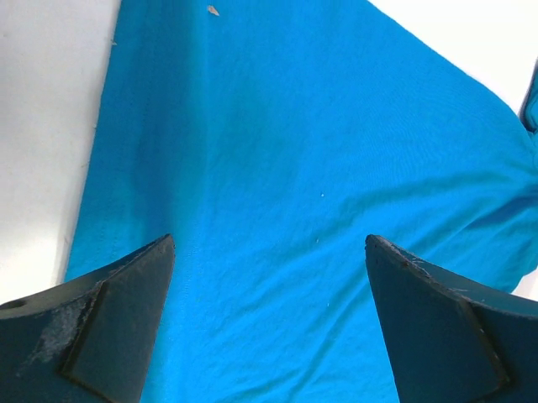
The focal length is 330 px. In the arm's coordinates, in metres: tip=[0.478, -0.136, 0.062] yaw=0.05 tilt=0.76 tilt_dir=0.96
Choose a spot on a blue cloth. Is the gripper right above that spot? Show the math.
Blue cloth: pixel (295, 143)
Spot straight below the gripper: (227, 210)
Offset right in the image ≈ 0.045 m
Offset up in the image ≈ 0.035 m
Image right, in the arm's axes = (cos(yaw), sin(yaw)) = (cos(0.05), sin(0.05)) = (0.999, 0.050)
Image up, in the arm's axes = (-sin(yaw), cos(yaw)) = (-0.050, 0.999)
Move = offset right × image right + offset up × image up = 0.045 × (0.999, 0.050) + 0.035 × (-0.050, 0.999) = (0.043, 0.037) m
Goal = tip + move = (0.478, -0.136) + (0.043, 0.037) = (0.521, -0.099) m
Distance to move = √(0.043² + 0.037²) = 0.057 m
Lined up (within 0.02 m)? 0.057 ≥ 0.02, so no
